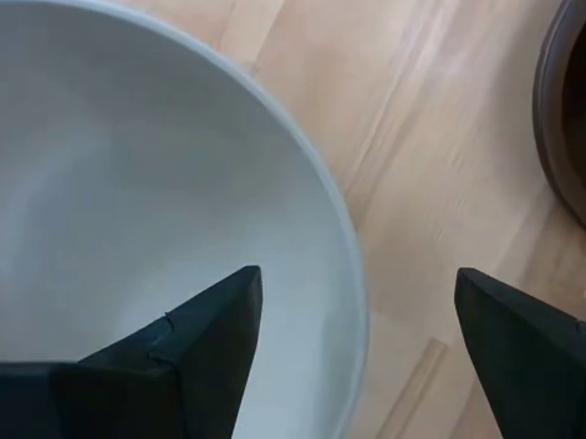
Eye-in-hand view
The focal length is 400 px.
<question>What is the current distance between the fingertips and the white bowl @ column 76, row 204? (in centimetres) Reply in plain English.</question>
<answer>Distance is 13.1cm.</answer>
